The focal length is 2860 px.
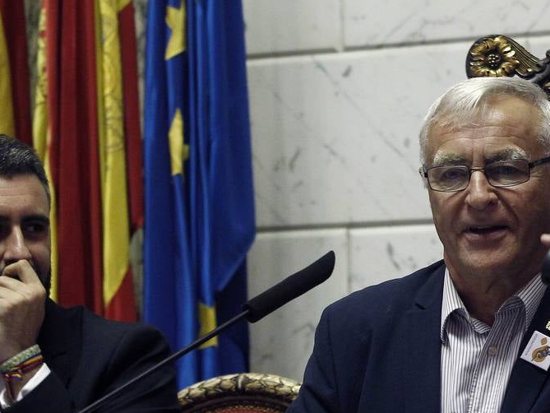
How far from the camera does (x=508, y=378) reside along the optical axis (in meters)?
4.92

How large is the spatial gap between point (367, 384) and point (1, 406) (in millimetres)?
654

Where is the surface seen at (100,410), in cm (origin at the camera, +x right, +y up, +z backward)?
(-34, -40, -564)

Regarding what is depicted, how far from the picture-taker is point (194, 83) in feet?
27.2

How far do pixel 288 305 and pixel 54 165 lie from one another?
856mm

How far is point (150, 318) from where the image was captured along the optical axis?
815 centimetres

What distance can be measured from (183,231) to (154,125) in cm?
33

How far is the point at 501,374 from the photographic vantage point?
4.96 m

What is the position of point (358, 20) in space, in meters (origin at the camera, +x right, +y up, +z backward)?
(0.25, 0.56, -8.66)

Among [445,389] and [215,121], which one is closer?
[445,389]

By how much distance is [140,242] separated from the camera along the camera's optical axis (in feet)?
28.9

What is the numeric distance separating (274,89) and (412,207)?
0.62 metres

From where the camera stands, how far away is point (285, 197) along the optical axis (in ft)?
28.6

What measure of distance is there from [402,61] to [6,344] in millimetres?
3305

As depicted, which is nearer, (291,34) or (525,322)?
(525,322)

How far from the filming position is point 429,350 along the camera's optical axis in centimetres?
506

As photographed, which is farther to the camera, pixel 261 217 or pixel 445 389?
pixel 261 217

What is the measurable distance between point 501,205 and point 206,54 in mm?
3250

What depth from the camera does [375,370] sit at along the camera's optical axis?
16.8 ft

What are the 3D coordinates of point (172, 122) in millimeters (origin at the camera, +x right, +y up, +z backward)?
(-295, 242, -8227)

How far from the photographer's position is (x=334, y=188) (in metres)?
8.64
